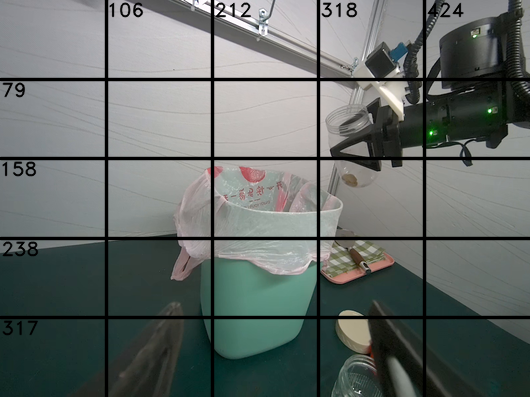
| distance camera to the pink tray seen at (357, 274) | 62.5 cm |
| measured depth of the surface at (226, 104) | 62.7 cm |
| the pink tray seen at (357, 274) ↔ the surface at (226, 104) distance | 58.2 cm |
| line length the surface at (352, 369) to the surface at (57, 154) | 66.9 cm |
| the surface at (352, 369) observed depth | 33.7 cm |
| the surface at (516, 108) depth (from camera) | 22.6 cm |
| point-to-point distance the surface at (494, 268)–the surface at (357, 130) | 61.8 cm |
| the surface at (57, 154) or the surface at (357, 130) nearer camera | the surface at (357, 130) |
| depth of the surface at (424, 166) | 71.0 cm |
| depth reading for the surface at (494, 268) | 57.5 cm |
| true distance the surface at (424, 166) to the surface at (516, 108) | 54.7 cm |
